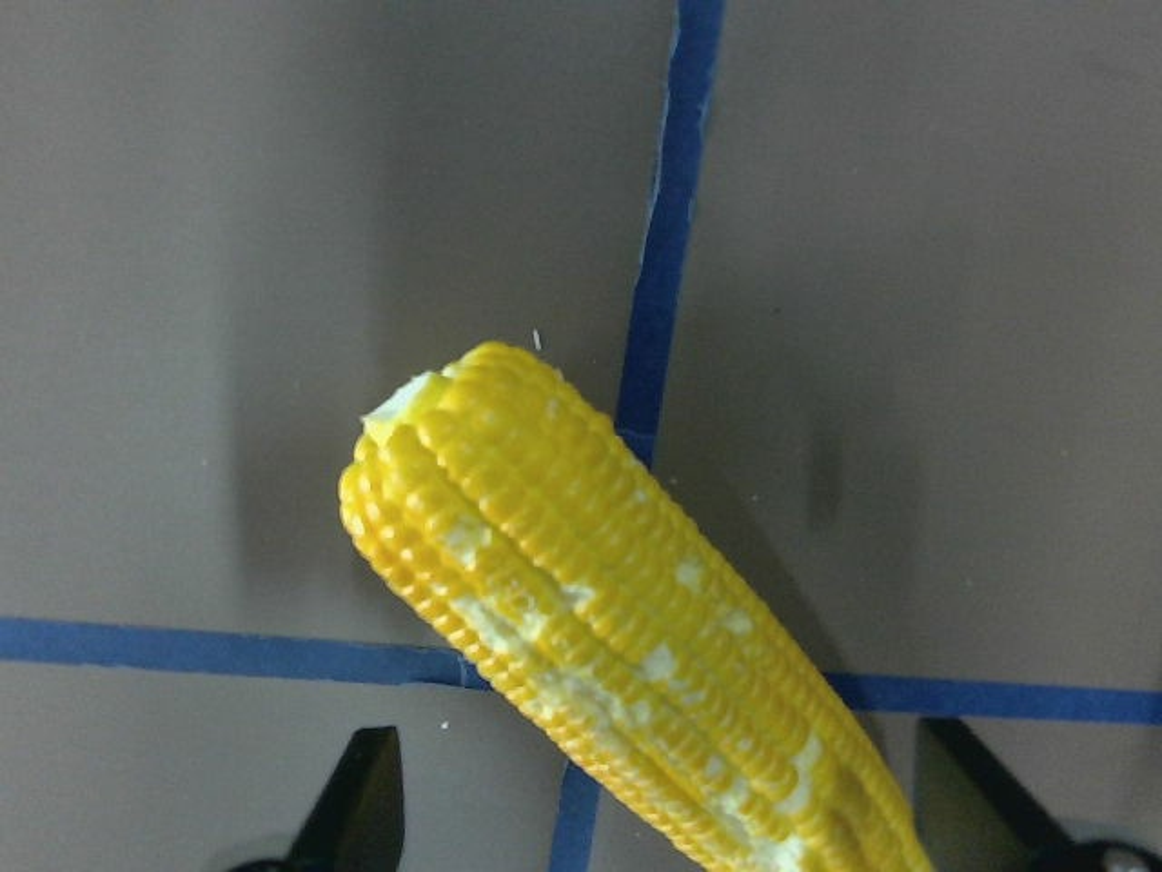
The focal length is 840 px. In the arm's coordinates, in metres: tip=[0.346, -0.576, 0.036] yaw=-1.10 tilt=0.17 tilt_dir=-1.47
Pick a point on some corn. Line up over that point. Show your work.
Corn: pixel (494, 498)
Spot straight below the gripper: (651, 741)
Error right in the image ≈ -0.028 m
Error up in the image ≈ 0.053 m
Image right, in the arm's axes = (cos(yaw), sin(yaw)) = (cos(-1.10), sin(-1.10)) = (0.454, -0.891)
Image up, in the arm's axes = (-sin(yaw), cos(yaw)) = (0.891, 0.454)
Move = error right × image right + error up × image up = -0.028 × (0.454, -0.891) + 0.053 × (0.891, 0.454) = (0.035, 0.049) m
Goal = tip + move = (0.346, -0.576) + (0.035, 0.049) = (0.381, -0.527) m
Distance to move = √(0.035² + 0.049²) = 0.060 m
Lined up before the move (within 0.02 m)? 0.060 ≥ 0.02, so no
